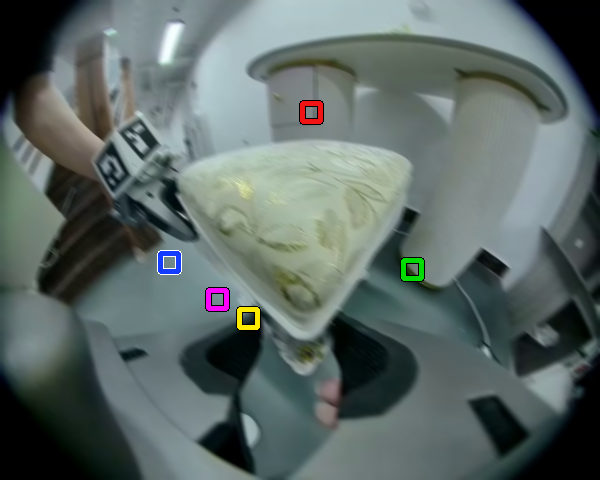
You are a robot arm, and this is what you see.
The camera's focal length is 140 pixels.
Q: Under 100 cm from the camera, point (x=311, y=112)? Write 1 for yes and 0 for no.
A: 1
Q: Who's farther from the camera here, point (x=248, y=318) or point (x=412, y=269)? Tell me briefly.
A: Point (x=412, y=269), by depth.
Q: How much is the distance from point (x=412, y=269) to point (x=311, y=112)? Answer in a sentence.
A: I'd say 76.1 cm.
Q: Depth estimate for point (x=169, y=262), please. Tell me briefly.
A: 51.3 cm, roughly.
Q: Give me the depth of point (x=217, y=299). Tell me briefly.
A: Roughly 40.1 cm from the viewpoint.
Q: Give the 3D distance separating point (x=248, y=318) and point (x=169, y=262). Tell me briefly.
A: approx 73.7 cm
